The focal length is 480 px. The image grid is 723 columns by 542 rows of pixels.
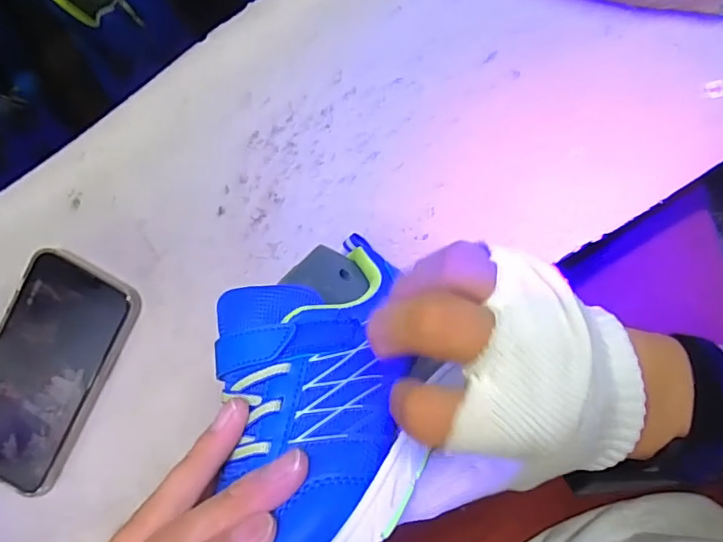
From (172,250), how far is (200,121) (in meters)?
0.091

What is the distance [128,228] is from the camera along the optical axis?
35.6 cm

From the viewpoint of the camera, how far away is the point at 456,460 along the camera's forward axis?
20.3cm

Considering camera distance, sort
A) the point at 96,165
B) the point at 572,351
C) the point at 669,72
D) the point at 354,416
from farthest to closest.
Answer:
the point at 96,165
the point at 669,72
the point at 354,416
the point at 572,351

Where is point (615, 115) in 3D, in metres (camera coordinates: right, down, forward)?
(0.162, -0.098, 0.290)

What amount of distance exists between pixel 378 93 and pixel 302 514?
0.252m

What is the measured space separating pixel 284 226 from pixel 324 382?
0.145m

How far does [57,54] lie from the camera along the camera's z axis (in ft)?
1.458

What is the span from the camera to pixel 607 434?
0.676 feet

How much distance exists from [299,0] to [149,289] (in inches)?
8.80

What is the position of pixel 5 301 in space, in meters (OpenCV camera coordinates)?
(-0.245, 0.022, 0.360)

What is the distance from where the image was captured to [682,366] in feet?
0.740

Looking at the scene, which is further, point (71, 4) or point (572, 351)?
point (71, 4)

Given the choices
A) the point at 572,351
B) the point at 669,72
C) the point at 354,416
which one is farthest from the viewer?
the point at 669,72

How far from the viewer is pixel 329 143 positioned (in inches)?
12.74

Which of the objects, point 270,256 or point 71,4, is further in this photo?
point 71,4

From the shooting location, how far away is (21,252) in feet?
1.190

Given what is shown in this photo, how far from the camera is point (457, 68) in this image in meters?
0.305

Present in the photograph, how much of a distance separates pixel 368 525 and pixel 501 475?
0.060 m

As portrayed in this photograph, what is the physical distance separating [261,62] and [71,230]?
18.0 centimetres

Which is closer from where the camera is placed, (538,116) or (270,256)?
(538,116)

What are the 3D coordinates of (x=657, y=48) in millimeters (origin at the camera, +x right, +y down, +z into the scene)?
(183, -137, 280)

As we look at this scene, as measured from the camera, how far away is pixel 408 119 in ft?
1.028
